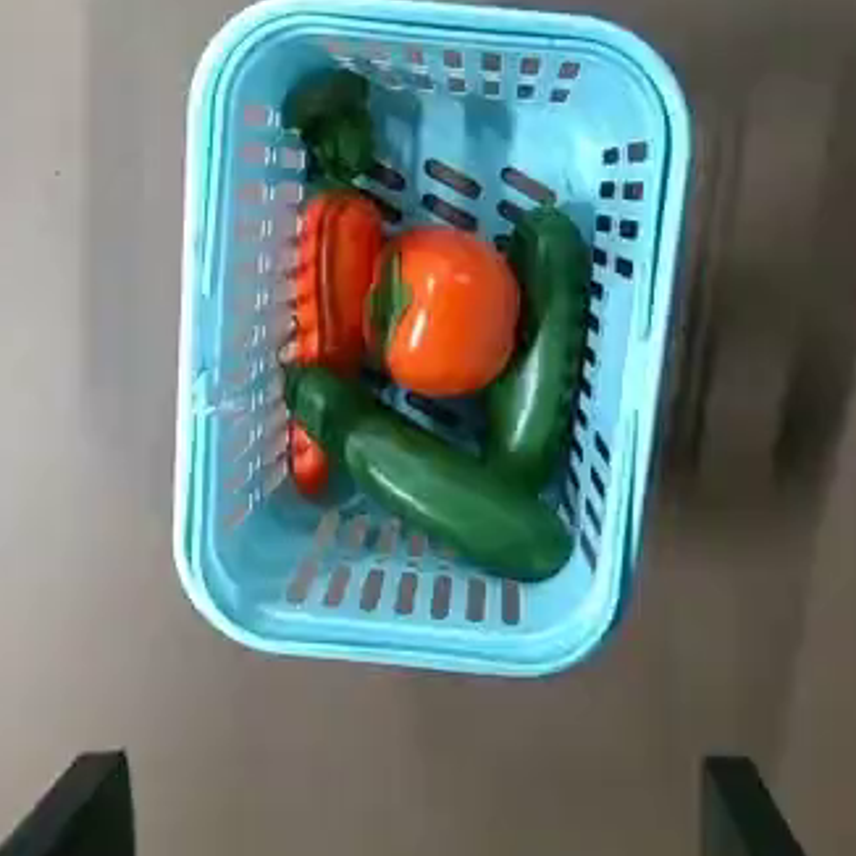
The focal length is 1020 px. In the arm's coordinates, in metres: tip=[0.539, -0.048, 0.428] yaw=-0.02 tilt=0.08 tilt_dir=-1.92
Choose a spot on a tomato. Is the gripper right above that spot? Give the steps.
Tomato: at (445, 308)
Spot straight below the gripper: (482, 388)
Error right in the image ≈ -0.017 m
Error up in the image ≈ 0.042 m
Image right, in the arm's axes = (cos(yaw), sin(yaw)) = (cos(-0.02), sin(-0.02)) = (1.000, -0.020)
Image up, in the arm's axes = (-sin(yaw), cos(yaw)) = (0.020, 1.000)
Move = error right × image right + error up × image up = -0.017 × (1.000, -0.020) + 0.042 × (0.020, 1.000) = (-0.016, 0.042) m
Goal = tip + move = (0.539, -0.048) + (-0.016, 0.042) = (0.523, -0.006) m
Distance to move = √((-0.016)² + 0.042²) = 0.045 m
Lined up (within 0.02 m)? 0.045 ≥ 0.02, so no
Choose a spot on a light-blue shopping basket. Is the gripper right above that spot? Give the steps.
Light-blue shopping basket: at (227, 410)
Spot straight below the gripper: (482, 388)
Error right in the image ≈ -0.111 m
Error up in the image ≈ 0.000 m
Image right, in the arm's axes = (cos(yaw), sin(yaw)) = (cos(-0.02), sin(-0.02)) = (1.000, -0.020)
Image up, in the arm's axes = (-sin(yaw), cos(yaw)) = (0.020, 1.000)
Move = error right × image right + error up × image up = -0.111 × (1.000, -0.020) + 0.000 × (0.020, 1.000) = (-0.111, 0.002) m
Goal = tip + move = (0.539, -0.048) + (-0.111, 0.002) = (0.428, -0.046) m
Distance to move = √((-0.111)² + 0.002²) = 0.111 m
Lined up (within 0.02 m)? 0.111 ≥ 0.02, so no
